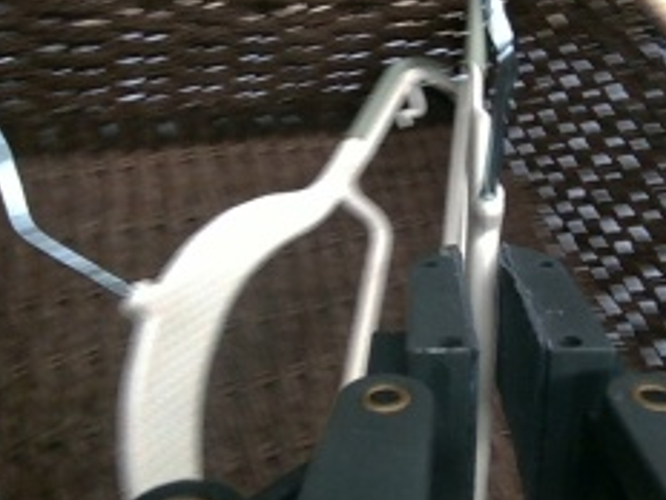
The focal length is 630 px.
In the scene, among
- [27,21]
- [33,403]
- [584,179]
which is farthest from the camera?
[584,179]

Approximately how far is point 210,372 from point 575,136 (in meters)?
0.19

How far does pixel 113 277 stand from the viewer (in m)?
0.24

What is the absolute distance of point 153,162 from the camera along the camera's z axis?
0.28 meters

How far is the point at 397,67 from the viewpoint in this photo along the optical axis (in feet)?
1.02

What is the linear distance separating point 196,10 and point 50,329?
131 mm

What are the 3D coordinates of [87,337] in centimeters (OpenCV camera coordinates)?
(-8.4, 3.1, 23.2)

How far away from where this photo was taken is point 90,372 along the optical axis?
225mm

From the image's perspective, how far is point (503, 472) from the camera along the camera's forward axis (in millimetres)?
231

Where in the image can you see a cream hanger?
[256,231]

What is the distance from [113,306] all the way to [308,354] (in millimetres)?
72

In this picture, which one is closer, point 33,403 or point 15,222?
point 33,403

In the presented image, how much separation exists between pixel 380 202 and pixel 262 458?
0.424 ft

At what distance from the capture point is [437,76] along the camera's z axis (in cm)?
32.0

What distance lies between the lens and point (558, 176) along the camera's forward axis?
0.963 ft

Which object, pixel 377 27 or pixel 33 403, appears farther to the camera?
pixel 377 27

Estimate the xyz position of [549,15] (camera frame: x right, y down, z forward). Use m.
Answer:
(0.101, -0.110, 0.280)

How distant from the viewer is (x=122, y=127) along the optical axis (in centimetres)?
28.5
